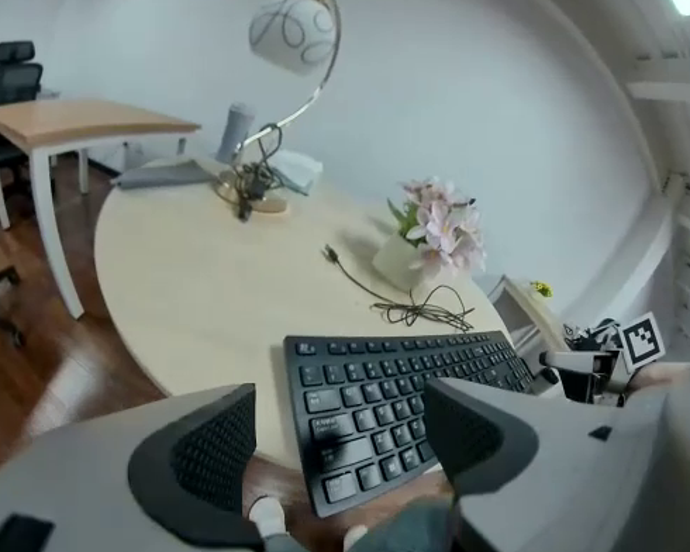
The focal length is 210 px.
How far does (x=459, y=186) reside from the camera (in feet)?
3.888

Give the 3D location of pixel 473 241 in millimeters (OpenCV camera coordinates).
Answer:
(184, -50, 275)

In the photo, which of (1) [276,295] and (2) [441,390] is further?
(1) [276,295]

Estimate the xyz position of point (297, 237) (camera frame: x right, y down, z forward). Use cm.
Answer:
(-7.8, -6.4, 34.4)

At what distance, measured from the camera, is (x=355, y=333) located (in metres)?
0.231

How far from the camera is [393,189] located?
1227 mm

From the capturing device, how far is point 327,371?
15.5 cm

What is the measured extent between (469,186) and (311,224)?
48.84 inches

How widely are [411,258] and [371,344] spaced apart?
0.188 m

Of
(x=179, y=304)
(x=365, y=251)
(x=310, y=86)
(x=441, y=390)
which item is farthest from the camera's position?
(x=310, y=86)

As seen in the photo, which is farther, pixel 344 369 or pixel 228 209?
pixel 228 209

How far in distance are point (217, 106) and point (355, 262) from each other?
4.491ft

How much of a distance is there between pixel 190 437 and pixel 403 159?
136.5 centimetres

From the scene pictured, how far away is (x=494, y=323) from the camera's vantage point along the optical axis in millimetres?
474

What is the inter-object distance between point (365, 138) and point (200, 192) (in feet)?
3.466

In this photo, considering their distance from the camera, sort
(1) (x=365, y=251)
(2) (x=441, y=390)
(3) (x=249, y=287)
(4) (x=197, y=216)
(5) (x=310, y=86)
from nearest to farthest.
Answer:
(2) (x=441, y=390)
(3) (x=249, y=287)
(4) (x=197, y=216)
(1) (x=365, y=251)
(5) (x=310, y=86)

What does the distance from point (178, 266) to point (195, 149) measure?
4.215 feet

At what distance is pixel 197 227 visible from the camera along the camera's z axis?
0.244m

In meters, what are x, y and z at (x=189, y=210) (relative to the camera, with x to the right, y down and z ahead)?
(-0.227, -0.096, 0.264)

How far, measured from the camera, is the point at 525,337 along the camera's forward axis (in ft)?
5.825

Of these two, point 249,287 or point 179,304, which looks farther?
point 249,287

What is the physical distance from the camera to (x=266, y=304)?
20.4 cm

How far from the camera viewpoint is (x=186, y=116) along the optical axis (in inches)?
37.54
